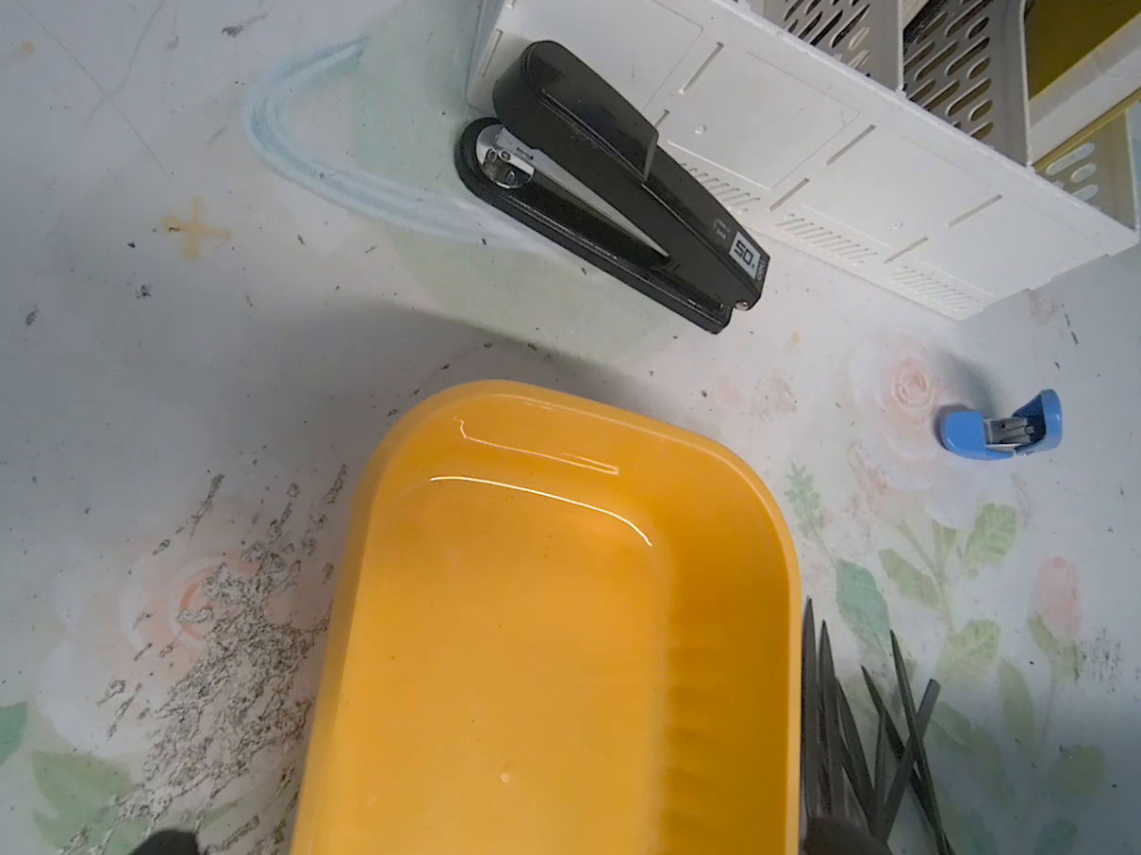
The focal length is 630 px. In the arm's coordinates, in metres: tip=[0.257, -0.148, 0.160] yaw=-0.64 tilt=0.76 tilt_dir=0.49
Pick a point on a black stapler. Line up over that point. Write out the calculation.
Black stapler: pixel (630, 213)
Spot straight below the gripper: (347, 704)
Gap right in the image ≈ 0.106 m
Gap up in the image ≈ 0.189 m
Image right, in the arm's axes = (cos(yaw), sin(yaw)) = (cos(-0.64), sin(-0.64)) = (0.802, -0.597)
Image up, in the arm's axes = (-sin(yaw), cos(yaw)) = (0.597, 0.802)
Move = gap right × image right + gap up × image up = 0.106 × (0.802, -0.597) + 0.189 × (0.597, 0.802) = (0.198, 0.088) m
New position = tip + move = (0.257, -0.148) + (0.198, 0.088) = (0.455, -0.060) m
Distance to move = √(0.198² + 0.088²) = 0.217 m
Already lined up (within 0.02 m)? 0.217 ≥ 0.02, so no
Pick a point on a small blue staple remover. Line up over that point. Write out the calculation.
Small blue staple remover: pixel (976, 437)
Spot straight below the gripper: (347, 704)
Gap right in the image ≈ 0.347 m
Gap up in the image ≈ 0.123 m
Image right, in the arm's axes = (cos(yaw), sin(yaw)) = (cos(-0.64), sin(-0.64)) = (0.802, -0.597)
Image up, in the arm's axes = (-sin(yaw), cos(yaw)) = (0.597, 0.802)
Move = gap right × image right + gap up × image up = 0.347 × (0.802, -0.597) + 0.123 × (0.597, 0.802) = (0.352, -0.109) m
New position = tip + move = (0.257, -0.148) + (0.352, -0.109) = (0.609, -0.257) m
Distance to move = √(0.352² + (-0.109)²) = 0.368 m
Already lined up (within 0.02 m)? 0.368 ≥ 0.02, so no
